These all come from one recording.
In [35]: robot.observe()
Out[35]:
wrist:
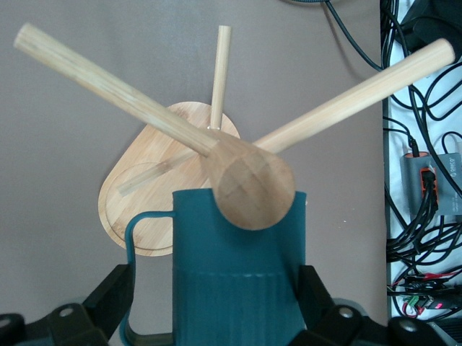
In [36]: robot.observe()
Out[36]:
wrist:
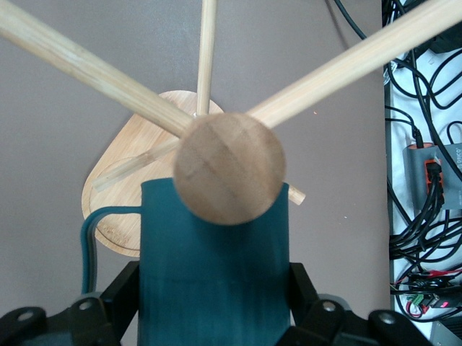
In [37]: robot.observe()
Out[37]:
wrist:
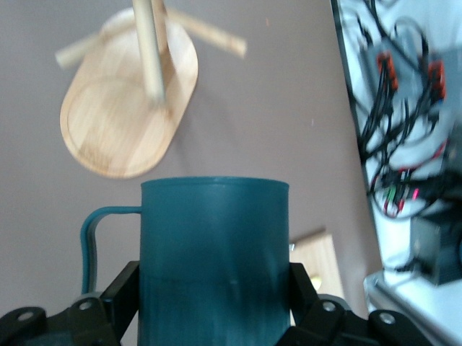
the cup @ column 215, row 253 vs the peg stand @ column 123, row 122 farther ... the peg stand
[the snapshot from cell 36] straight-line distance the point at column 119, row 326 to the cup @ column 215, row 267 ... 5 cm
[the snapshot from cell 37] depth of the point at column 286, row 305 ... 13 cm
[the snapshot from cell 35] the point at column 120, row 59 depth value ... 33 cm
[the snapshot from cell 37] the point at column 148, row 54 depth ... 19 cm
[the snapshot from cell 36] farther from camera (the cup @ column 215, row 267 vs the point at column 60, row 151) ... the point at column 60, row 151
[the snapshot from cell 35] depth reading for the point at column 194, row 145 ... 13 cm
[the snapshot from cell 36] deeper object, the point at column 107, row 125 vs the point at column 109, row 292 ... the point at column 107, row 125
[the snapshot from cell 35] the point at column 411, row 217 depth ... 43 cm
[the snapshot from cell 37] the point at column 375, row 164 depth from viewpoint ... 47 cm
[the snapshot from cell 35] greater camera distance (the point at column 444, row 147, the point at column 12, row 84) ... the point at column 444, row 147
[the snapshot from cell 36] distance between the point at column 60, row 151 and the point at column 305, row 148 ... 30 cm
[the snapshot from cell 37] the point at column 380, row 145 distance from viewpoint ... 45 cm
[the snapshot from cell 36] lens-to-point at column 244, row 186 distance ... 6 cm
